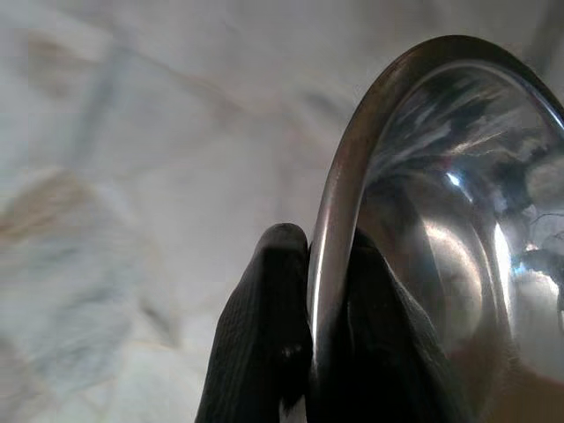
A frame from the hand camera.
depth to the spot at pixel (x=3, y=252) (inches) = 32.3
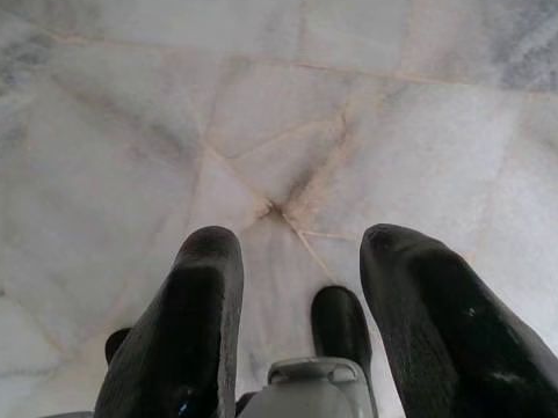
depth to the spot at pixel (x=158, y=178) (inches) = 27.5
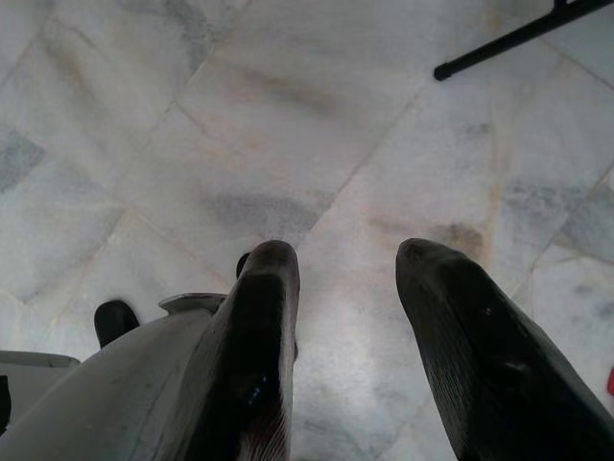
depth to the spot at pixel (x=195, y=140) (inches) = 25.9
